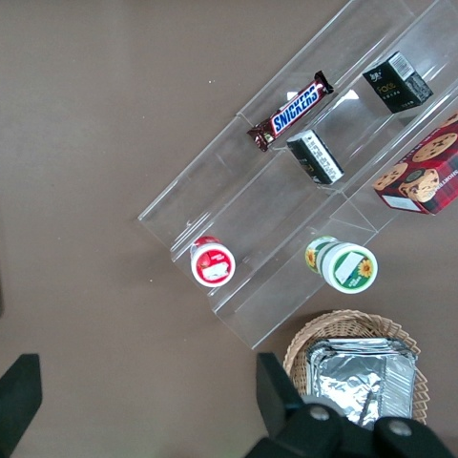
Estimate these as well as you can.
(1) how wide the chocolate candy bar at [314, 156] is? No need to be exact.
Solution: approximately 38 mm
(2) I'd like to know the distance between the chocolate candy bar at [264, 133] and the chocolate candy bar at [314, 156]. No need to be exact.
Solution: approximately 103 mm
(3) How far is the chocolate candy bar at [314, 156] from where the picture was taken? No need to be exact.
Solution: approximately 432 mm
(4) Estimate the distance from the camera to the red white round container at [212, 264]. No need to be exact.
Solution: approximately 427 mm
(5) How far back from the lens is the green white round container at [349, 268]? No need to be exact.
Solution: approximately 388 mm
